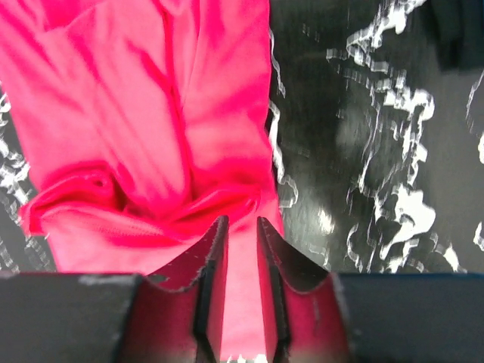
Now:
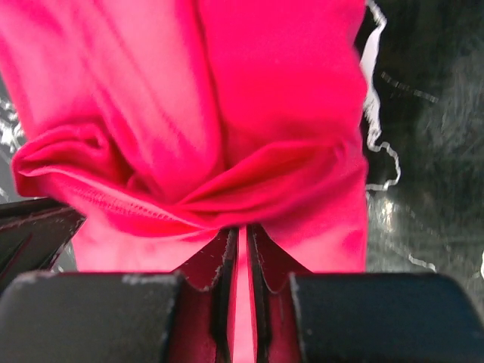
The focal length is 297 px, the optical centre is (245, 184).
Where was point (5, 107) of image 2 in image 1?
[11, 158]
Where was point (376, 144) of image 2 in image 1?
[282, 180]
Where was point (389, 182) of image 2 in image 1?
[292, 201]
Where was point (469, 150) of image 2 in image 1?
[329, 182]
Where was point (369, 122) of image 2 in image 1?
[277, 168]
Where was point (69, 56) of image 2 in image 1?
[83, 126]
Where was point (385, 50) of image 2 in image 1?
[281, 130]
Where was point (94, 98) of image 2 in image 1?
[102, 154]
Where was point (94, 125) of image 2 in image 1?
[101, 171]
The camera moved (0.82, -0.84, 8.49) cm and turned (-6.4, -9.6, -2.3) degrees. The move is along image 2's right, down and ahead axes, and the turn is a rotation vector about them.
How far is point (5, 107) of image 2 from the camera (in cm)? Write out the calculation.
Match in image 1: (11, 158)
Lens distortion: small
Without the rotation = (11, 158) rotated by (6.4, 9.6, 2.3) degrees = (82, 121)
Disparity in x = 82 - 5 = 77 px
Pixels from centre = 82 - 245 = -163 px
Depth = (focal length * move right - pixels from centre * move ahead) / disparity = (297 * 0.82 - (-163) * 8.49) / 77 = (243.54 - (-1383.87)) / 77 = 1627.41 / 77 = 21.1 cm
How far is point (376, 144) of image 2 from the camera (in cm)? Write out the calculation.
Match in image 1: (282, 180)
Lens distortion: small
Without the rotation = (282, 180) rotated by (6.4, 9.6, 2.3) degrees = (335, 148)
Disparity in x = 335 - 376 = -41 px
Pixels from centre = 335 - 245 = 90 px
Depth = (focal length * move right - pixels from centre * move ahead) / disparity = (297 * 0.82 - 90 * 8.49) / (-41) = (243.54 - 764.1) / (-41) = -520.56 / (-41) = 12.7 cm
